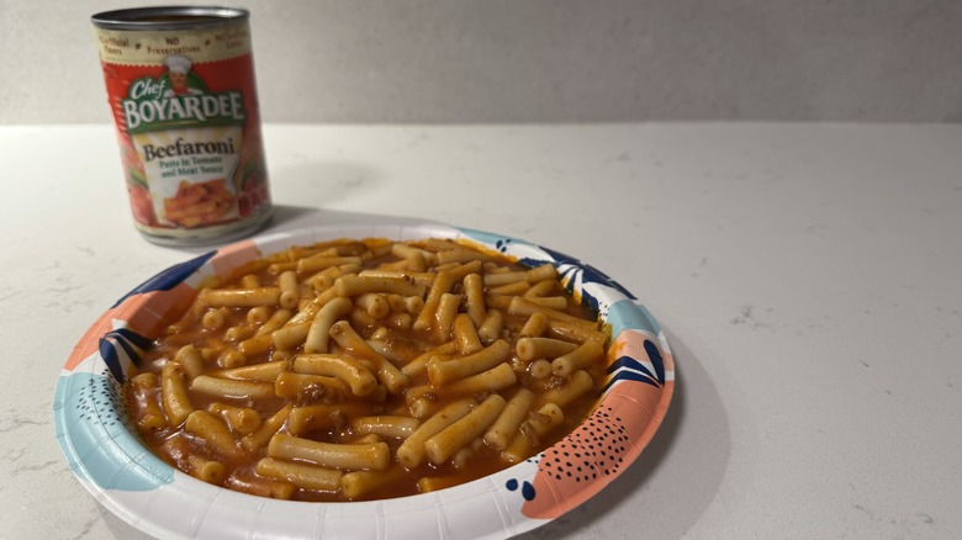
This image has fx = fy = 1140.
Is the separation between the spot at pixel (x=385, y=334) and the camera under 0.69 metres? Yes or no? yes
I'd like the distance from the camera to the spot at pixel (x=417, y=310). (in meters) Digits only. 0.452
is the can at (x=185, y=120) nearer to camera compared to the text pasta in tomato and meat sauce at (x=366, y=372)
Yes or no? no
What's the camera's distance to the metal can lid at (x=169, y=17) in meters? Digits only. 0.532
The spot at pixel (x=210, y=133): less than 0.2 metres from camera? Yes or no? no
Guess how far the spot at pixel (x=345, y=464) is from the lens. (in meters) Digits only. 0.378
